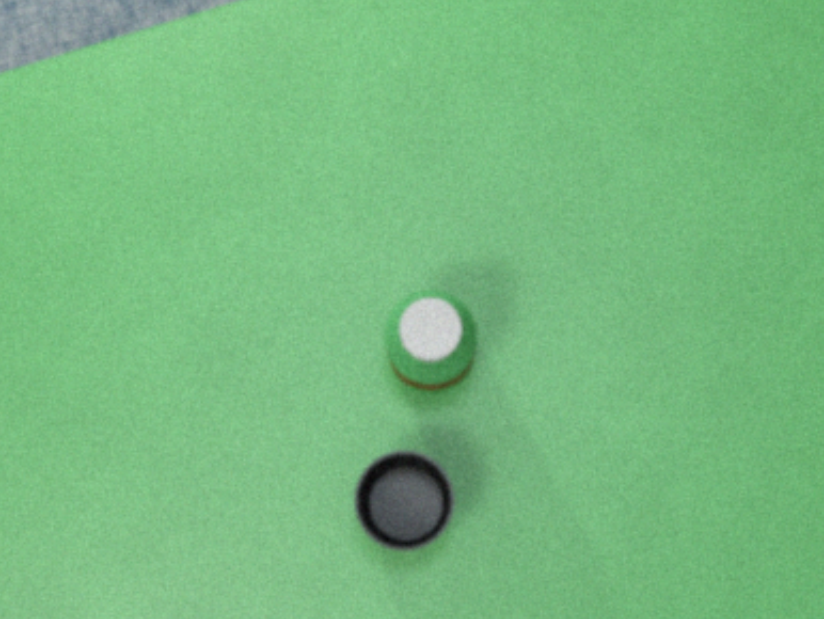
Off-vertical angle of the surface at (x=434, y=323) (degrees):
90
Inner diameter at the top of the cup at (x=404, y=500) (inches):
1.9
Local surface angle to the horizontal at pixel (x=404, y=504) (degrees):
0
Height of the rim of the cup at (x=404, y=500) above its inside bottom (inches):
2.1
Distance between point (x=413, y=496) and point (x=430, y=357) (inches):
4.5
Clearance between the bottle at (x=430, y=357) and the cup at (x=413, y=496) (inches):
1.4
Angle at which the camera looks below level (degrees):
82
